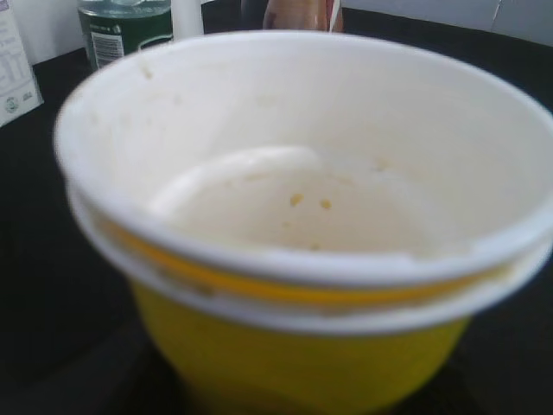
<question>I'd like the distance from the camera to the point at (x=28, y=327).
A) 320 mm
B) 168 mm</question>
<answer>B</answer>
<question>the point at (x=40, y=49) or the point at (x=505, y=64) nearer to camera
A) the point at (x=40, y=49)
B) the point at (x=505, y=64)</question>
<answer>A</answer>
<question>what is distance of the point at (x=17, y=199) to the camera
A) 71 mm
B) 128 mm
C) 229 mm</question>
<answer>C</answer>
<question>Which is nearest the camera out of the point at (x=7, y=391) and the point at (x=527, y=300)?
A) the point at (x=527, y=300)
B) the point at (x=7, y=391)</question>
<answer>B</answer>
<question>what depth is the point at (x=50, y=316) at
A) 505 mm
B) 865 mm
C) 294 mm
D) 172 mm</question>
<answer>D</answer>
